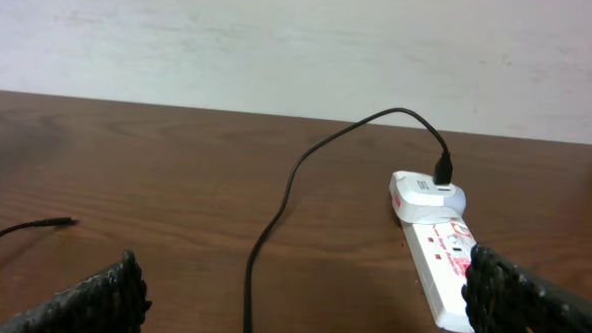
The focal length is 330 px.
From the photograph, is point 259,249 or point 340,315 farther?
point 259,249

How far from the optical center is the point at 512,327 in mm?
80

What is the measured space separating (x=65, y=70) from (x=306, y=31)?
44.5cm

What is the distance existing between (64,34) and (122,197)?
14.85 inches

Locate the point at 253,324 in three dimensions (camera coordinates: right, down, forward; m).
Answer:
(-0.033, 0.125, 0.258)

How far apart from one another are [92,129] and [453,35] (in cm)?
60.9

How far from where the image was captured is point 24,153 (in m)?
0.455

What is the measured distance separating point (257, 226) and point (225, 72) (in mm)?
338

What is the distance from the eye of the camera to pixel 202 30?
551 mm

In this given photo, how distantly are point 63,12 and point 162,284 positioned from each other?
1.714 ft

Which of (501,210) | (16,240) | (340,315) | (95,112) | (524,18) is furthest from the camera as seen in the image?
(95,112)

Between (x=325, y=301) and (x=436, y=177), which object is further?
(x=436, y=177)

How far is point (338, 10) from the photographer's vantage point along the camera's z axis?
0.526 metres

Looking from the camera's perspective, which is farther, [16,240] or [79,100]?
[79,100]

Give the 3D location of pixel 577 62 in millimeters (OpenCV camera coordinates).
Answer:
(478, -177, 547)

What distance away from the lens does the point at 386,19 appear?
0.528 metres

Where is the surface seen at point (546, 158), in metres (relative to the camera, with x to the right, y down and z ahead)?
(0.428, -0.013, 0.551)

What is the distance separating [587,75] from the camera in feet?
1.828

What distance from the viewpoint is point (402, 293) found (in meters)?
0.292

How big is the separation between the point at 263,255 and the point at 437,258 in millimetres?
165

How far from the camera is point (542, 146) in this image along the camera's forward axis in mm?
594

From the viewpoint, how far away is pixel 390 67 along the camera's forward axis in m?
0.567

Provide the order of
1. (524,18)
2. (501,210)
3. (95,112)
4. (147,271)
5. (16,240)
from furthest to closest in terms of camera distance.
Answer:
(95,112)
(524,18)
(501,210)
(16,240)
(147,271)
